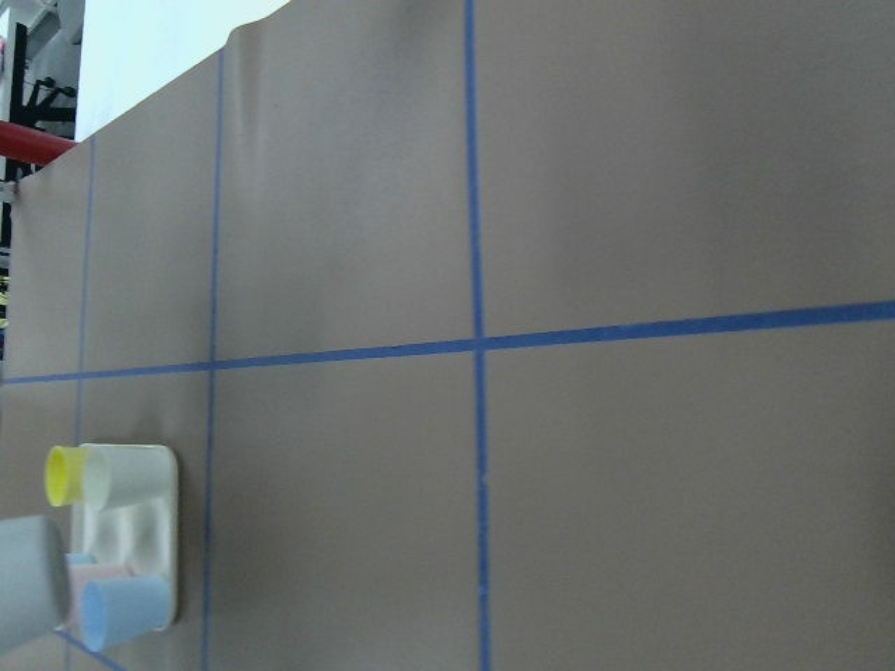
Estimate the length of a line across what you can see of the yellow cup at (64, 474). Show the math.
True size: about 6.4 cm
Edges: (61, 504), (68, 447)
Apparent size = sqrt((68 - 61)^2 + (504 - 447)^2) = 57 px
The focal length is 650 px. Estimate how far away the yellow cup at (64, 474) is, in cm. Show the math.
Depth = focal length * true size / apparent size = 650 * 6.4 / 57 = 73.0 cm
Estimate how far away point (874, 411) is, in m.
0.339
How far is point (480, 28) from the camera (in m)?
0.539
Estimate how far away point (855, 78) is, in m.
0.342
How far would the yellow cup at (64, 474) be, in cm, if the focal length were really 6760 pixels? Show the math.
Depth = focal length * true size / apparent size = 6760 * 6.4 / 57 = 759.0 cm
